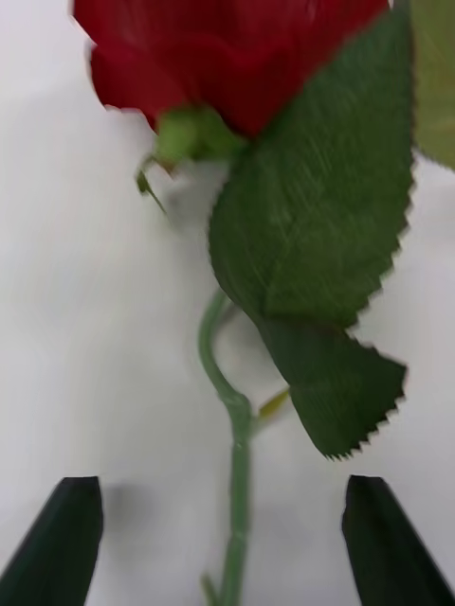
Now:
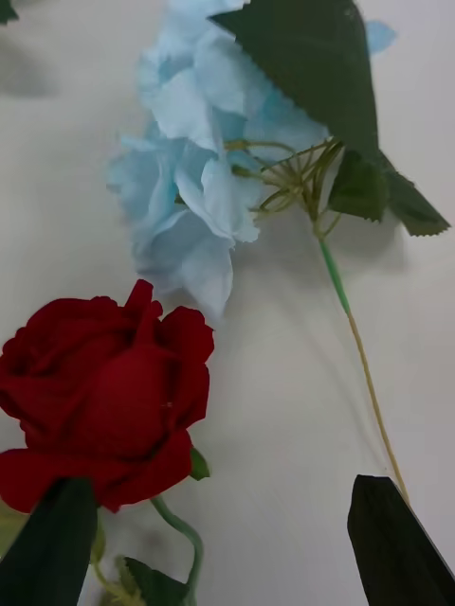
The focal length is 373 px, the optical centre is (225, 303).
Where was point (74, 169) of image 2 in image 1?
out of view
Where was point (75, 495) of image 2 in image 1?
on the gripper
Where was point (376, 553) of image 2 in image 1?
on the gripper
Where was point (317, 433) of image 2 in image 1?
out of view
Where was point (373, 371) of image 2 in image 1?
out of view
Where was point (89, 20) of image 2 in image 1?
out of view
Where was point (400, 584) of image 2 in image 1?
on the gripper
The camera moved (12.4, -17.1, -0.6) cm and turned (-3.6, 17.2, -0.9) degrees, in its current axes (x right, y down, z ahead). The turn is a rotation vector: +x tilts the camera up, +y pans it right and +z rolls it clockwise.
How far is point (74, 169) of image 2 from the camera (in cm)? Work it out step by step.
In image 1: out of view, so can't triangulate
Depth by eye ≈ 17.8 cm
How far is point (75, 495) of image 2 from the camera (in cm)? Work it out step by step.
In image 1: it moves with the camera, so can't triangulate
Depth by eye ≈ 9.6 cm
